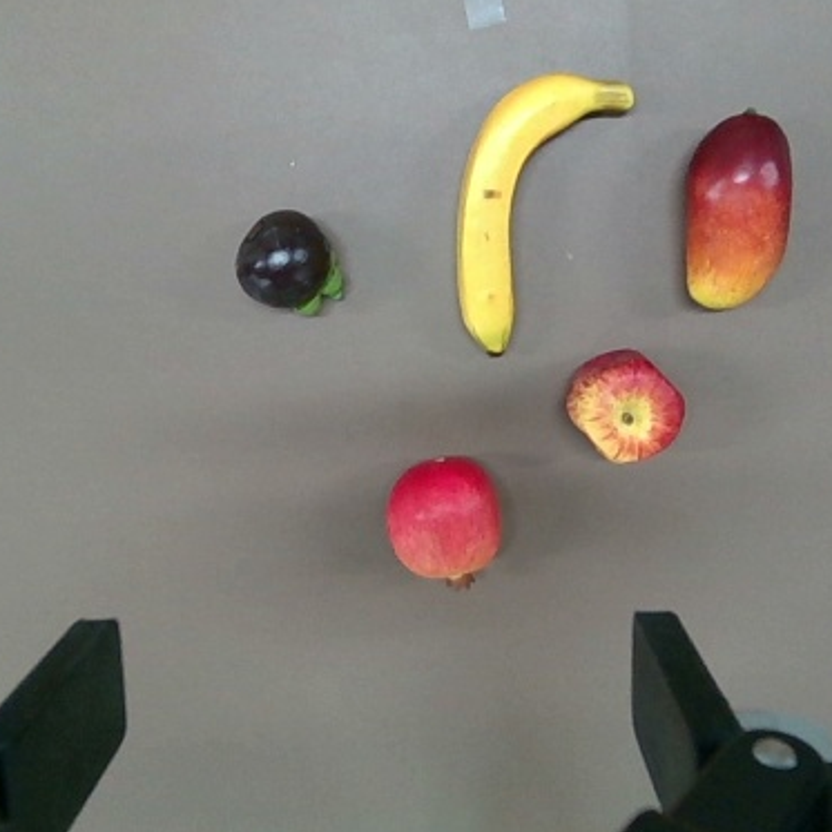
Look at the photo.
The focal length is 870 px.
Is the target, the banana, left or right of where the fingers are? -> right
Estimate the distance between the fingertips and the pomegranate. Measure in inches. Leave out the unit. -> 15.0
From the wrist camera view, how far is the apple at 621,400 from the fingertips, in inches? Leave out the unit. -> 15.2
What's the along-axis gap between the gripper tips and the banana, in inches? Leave out the unit. -> 15.1
